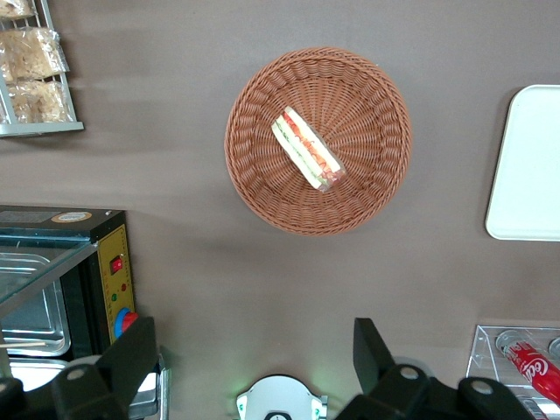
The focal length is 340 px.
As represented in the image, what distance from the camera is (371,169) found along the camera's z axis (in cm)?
58.0

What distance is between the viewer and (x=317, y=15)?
20.85 inches

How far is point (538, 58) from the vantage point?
535mm

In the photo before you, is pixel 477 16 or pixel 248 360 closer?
pixel 477 16

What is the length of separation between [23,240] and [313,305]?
0.514 metres

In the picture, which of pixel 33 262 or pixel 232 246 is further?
pixel 232 246

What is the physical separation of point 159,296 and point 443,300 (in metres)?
0.565

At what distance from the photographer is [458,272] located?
64.5cm

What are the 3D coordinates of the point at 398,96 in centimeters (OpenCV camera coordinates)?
(17.4, -17.6, 50.5)

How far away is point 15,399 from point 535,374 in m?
0.743

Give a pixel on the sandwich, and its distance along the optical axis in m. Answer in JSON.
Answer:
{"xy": [305, 149], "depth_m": 0.498}

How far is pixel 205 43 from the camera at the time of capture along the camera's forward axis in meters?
0.547

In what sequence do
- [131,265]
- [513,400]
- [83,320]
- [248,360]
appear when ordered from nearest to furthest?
1. [513,400]
2. [83,320]
3. [131,265]
4. [248,360]

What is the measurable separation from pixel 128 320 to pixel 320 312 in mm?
377

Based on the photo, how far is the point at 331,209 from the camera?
600 mm

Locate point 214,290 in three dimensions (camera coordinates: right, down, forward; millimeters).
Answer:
(-135, 153, 678)

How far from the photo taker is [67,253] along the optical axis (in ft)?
1.651

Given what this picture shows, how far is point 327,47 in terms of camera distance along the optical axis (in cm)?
49.0

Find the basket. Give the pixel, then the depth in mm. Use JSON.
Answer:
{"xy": [254, 175], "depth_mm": 589}
